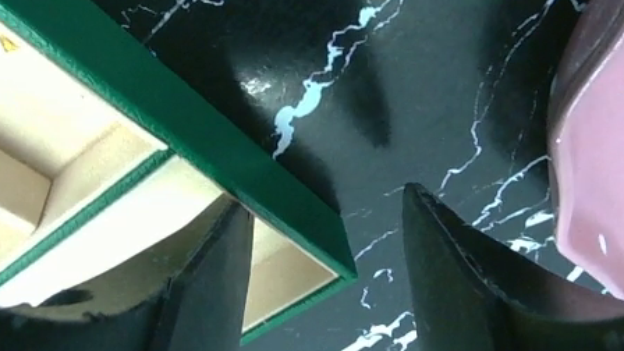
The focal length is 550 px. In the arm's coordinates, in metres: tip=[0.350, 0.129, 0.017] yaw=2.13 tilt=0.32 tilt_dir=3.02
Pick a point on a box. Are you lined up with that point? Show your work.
Box: at (46, 151)
Going straight down, the gripper lands at: (320, 171)
Error right in the image ~ -0.067 m
Error up in the image ~ 0.022 m
Image right, in the arm's axes = (cos(yaw), sin(yaw)) = (cos(2.13), sin(2.13)) = (-0.531, 0.848)
Image up, in the arm's axes = (-sin(yaw), cos(yaw)) = (-0.848, -0.531)
Move = error right * image right + error up * image up = -0.067 * (-0.531, 0.848) + 0.022 * (-0.848, -0.531) = (0.017, -0.068) m
Goal = tip + move = (0.350, 0.129) + (0.017, -0.068) = (0.367, 0.061) m
Length of the move = sqrt(0.017**2 + (-0.068)**2) = 0.070 m
Lined up (within 0.02 m)? 0.070 >= 0.02, so no
